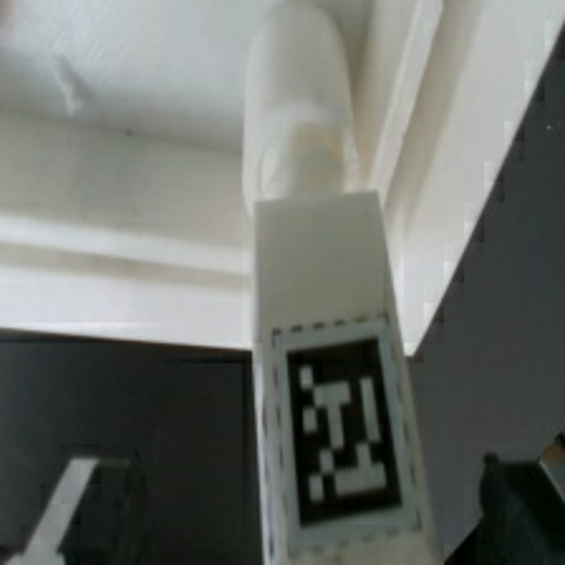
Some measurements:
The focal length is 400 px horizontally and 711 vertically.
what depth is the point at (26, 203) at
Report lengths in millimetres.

115 millimetres

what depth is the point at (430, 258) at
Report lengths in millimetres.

127 millimetres

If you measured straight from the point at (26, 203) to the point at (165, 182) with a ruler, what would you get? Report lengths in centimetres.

3.8 centimetres

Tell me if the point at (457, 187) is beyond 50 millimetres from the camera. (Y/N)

Y

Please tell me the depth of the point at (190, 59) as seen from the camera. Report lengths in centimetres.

12.0 centimetres

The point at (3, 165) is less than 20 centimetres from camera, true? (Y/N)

Y

